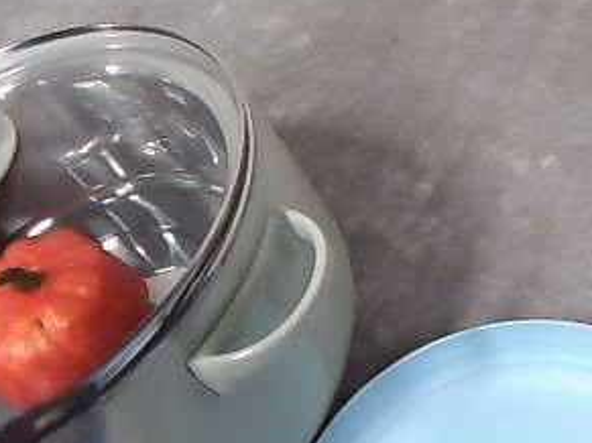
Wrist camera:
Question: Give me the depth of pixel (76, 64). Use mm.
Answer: 450

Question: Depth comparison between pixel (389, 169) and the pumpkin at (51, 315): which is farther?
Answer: pixel (389, 169)

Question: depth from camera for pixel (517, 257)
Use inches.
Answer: 17.6

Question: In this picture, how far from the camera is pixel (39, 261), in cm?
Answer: 41.5

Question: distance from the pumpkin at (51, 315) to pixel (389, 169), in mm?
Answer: 207

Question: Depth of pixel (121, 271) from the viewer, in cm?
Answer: 42.4

